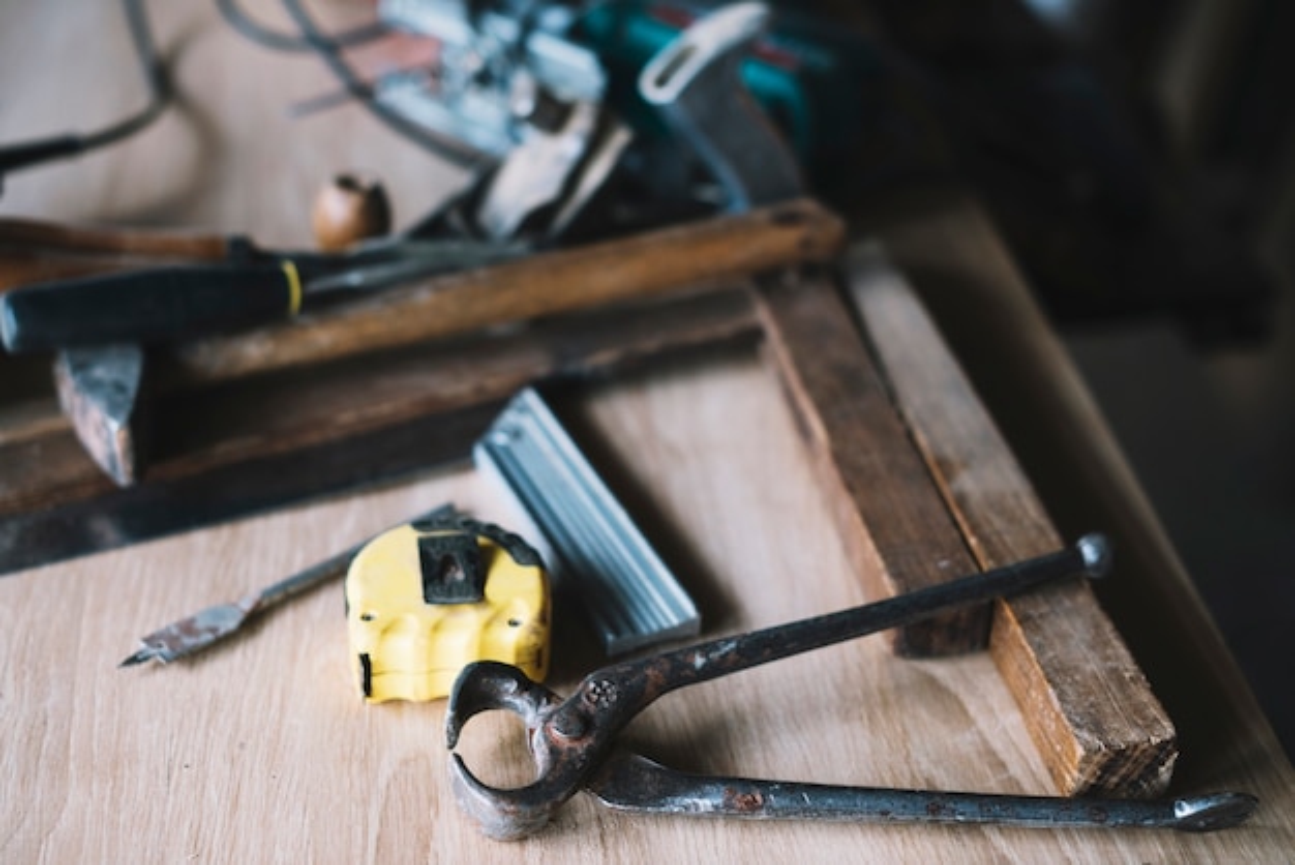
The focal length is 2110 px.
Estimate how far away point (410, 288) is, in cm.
79.3
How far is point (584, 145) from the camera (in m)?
0.867
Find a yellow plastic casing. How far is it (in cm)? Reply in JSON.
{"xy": [439, 630], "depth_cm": 67.6}
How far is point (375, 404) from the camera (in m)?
0.780
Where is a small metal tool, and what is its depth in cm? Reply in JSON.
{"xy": [650, 785], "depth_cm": 65.6}
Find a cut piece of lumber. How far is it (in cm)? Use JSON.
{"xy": [1006, 528], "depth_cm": 73.5}
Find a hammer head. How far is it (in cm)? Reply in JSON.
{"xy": [106, 404], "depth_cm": 73.1}
